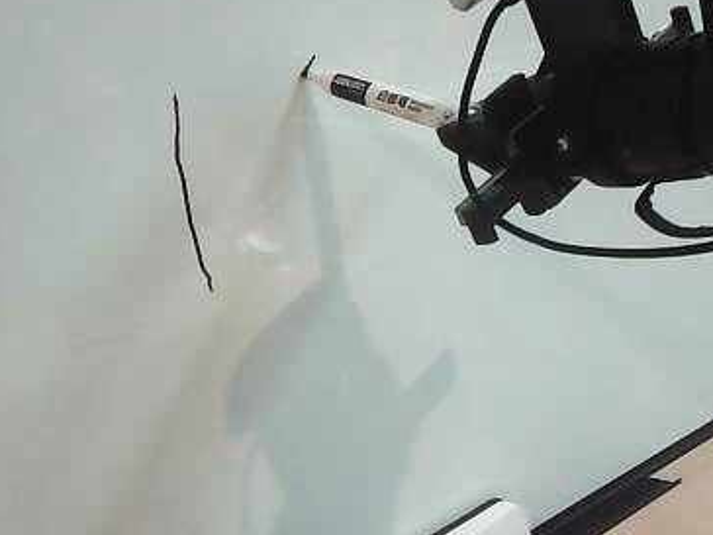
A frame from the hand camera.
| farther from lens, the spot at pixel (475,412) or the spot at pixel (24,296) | spot at pixel (475,412) |
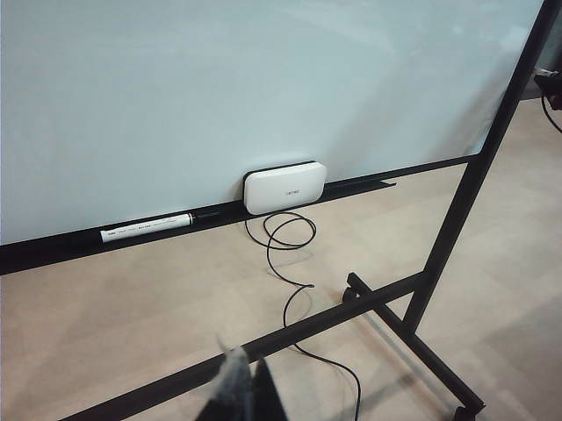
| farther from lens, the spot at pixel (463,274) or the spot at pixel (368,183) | spot at pixel (463,274) |
